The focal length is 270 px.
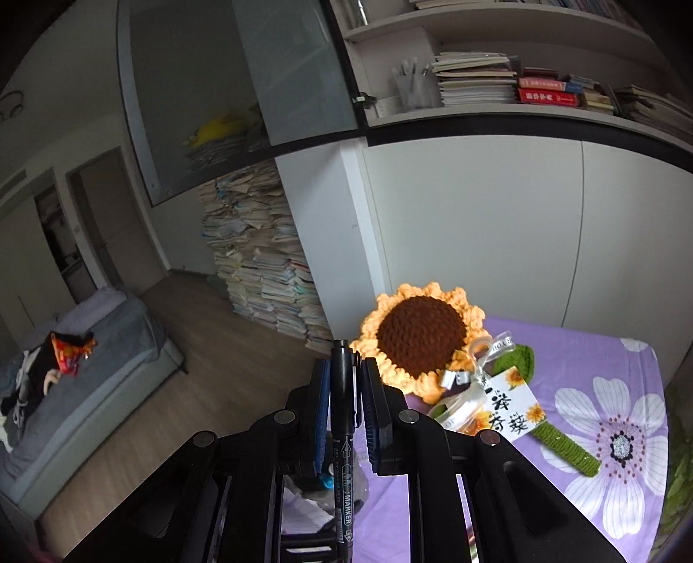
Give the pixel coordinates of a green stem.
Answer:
(563, 446)

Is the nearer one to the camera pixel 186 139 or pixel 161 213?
pixel 186 139

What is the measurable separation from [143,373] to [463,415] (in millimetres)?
1444

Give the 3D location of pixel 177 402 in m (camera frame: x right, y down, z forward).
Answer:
(-0.866, 0.547, 1.108)

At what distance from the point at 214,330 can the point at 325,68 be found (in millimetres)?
1617

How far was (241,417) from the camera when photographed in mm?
984

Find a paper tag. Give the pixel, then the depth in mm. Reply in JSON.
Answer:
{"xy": [506, 405], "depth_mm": 260}

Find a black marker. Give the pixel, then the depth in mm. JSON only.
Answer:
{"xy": [344, 412], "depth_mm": 112}

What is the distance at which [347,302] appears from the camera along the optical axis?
2.825ft

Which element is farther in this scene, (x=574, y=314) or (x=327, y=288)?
(x=327, y=288)

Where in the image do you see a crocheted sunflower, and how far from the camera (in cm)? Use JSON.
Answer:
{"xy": [420, 342], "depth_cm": 34.1}

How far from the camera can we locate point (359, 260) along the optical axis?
72.8cm

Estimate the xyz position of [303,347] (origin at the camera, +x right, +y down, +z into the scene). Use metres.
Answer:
(-0.200, 0.249, 1.289)

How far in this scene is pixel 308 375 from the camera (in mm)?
1122

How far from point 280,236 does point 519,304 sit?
0.83 metres

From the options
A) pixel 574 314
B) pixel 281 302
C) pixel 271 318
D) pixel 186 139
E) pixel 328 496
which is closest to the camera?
pixel 328 496

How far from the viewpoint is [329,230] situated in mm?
727

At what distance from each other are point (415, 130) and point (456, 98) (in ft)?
0.44

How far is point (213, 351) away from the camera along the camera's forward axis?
1414 mm

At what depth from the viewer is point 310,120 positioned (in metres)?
0.45

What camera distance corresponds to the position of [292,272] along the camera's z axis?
1110 mm
